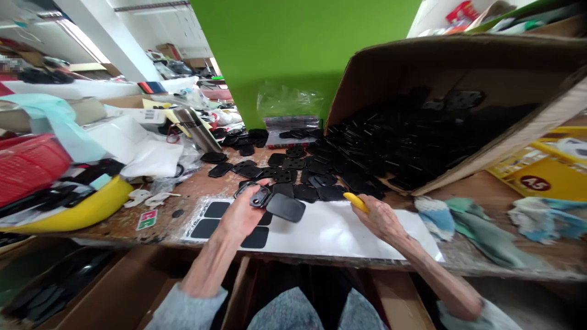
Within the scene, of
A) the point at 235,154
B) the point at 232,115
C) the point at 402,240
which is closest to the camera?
the point at 402,240

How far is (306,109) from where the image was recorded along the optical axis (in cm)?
60.2

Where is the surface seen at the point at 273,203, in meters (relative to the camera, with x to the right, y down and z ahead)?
(-0.047, 0.107, 0.292)

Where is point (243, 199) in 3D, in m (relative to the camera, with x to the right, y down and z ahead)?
(-0.093, 0.081, 0.250)

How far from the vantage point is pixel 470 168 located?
0.881 feet

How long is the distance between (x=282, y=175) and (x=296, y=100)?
1.311 feet

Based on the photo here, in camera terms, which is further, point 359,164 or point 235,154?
point 235,154

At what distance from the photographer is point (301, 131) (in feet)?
2.071

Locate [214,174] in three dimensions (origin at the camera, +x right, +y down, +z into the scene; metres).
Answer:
(-0.288, 0.049, 0.505)

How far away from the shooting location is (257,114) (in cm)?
61.5

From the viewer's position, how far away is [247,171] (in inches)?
19.67

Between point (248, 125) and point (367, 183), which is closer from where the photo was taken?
point (367, 183)

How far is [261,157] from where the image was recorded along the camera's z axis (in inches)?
22.86

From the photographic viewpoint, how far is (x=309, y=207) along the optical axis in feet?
1.238

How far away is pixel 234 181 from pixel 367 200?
393 millimetres

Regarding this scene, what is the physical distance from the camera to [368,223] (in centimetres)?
26.9

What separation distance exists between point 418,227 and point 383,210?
14.1cm

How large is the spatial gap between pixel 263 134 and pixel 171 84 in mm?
1457

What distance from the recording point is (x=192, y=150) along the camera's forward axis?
0.587 m

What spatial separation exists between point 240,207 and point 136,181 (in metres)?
0.484

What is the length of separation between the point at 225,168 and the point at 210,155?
12.5 centimetres

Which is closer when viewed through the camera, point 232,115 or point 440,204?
point 440,204

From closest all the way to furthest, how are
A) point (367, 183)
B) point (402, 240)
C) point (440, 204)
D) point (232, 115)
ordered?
point (402, 240) → point (440, 204) → point (367, 183) → point (232, 115)
